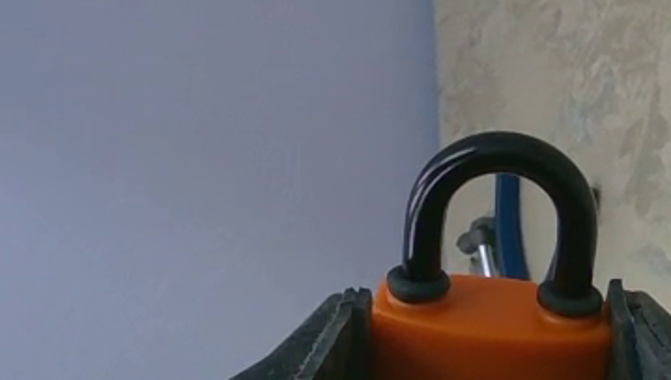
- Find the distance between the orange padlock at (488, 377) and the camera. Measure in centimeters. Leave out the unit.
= 13.3
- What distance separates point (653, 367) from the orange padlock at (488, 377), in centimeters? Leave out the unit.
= 3.6
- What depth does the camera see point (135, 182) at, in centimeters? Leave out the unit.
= 68.5
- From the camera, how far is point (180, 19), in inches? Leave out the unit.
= 28.3
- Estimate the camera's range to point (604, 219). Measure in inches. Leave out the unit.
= 18.7
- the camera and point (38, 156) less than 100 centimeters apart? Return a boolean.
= true
